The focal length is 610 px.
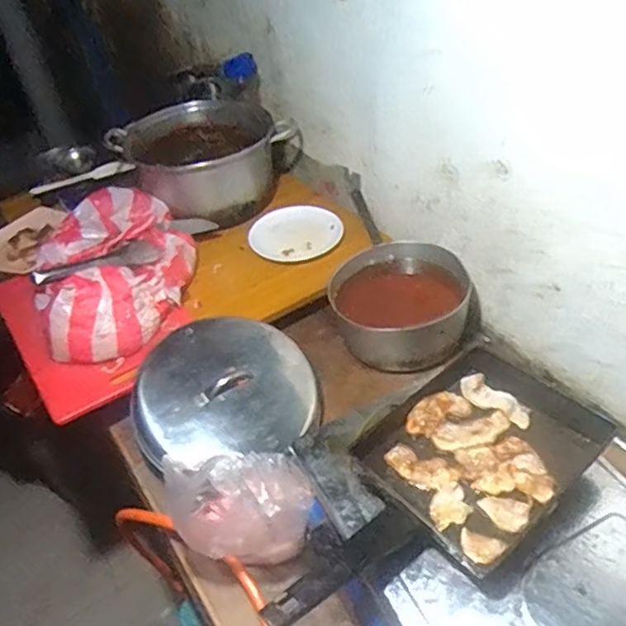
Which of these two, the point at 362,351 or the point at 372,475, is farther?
the point at 362,351

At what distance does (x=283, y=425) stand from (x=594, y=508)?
16.98 inches

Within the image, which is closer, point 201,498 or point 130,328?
point 201,498

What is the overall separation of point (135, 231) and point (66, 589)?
41.33 inches

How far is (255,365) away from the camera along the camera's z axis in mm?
975

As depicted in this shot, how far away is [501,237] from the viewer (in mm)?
944

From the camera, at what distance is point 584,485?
710 mm

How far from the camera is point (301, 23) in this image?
115.4cm

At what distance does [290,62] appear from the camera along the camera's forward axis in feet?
4.097

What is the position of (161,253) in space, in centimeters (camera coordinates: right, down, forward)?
(-27.9, -10.9, 113.0)

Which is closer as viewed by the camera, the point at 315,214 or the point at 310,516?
the point at 310,516

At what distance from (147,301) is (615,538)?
765mm

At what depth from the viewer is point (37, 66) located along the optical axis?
6.509ft

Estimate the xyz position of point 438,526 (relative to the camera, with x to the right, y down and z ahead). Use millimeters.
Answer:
(139, 237, 682)

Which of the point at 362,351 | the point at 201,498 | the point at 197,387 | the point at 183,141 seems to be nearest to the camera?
the point at 201,498

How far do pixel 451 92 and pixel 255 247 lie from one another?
1.616ft

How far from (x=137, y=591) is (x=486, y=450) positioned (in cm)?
113.9

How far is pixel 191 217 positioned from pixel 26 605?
1119 millimetres

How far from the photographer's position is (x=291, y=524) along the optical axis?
736 mm

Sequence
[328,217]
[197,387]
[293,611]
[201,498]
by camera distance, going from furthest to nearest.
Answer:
[328,217], [197,387], [201,498], [293,611]

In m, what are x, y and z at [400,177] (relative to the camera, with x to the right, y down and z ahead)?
(0.158, -0.244, 1.110)

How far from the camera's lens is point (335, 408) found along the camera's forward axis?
98.1 centimetres

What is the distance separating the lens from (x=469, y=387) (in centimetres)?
81.1
